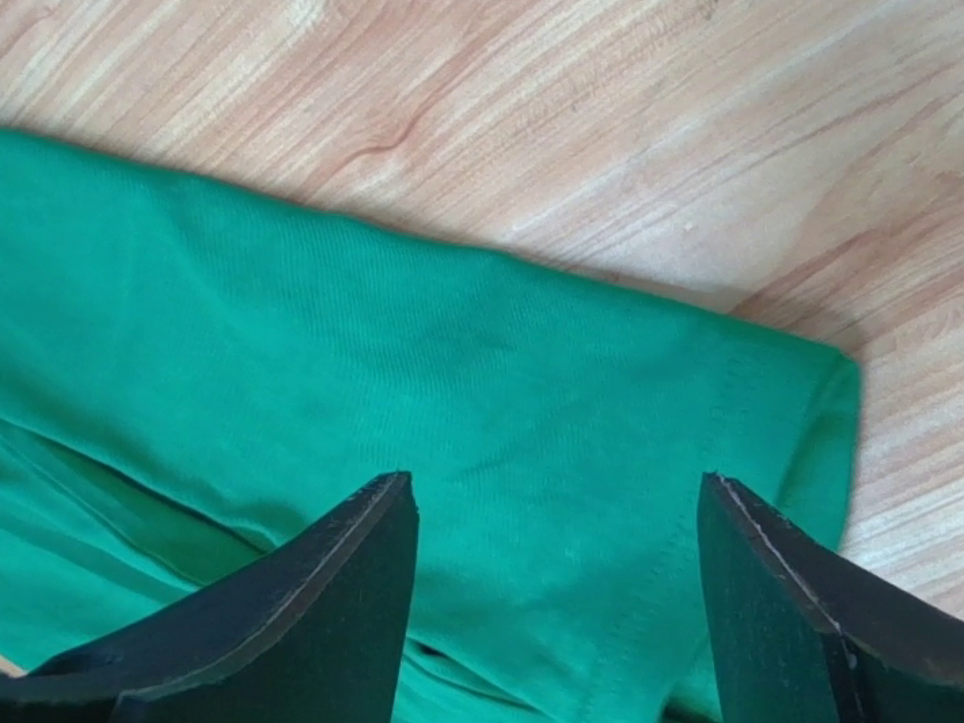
Left or right: where is the green cloth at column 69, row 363 relative to the jaws? Tell me briefly. From what I can see, left.
Robot self-check: advance 0.07 meters in gripper direction; still short of the green cloth? (yes/no) Yes
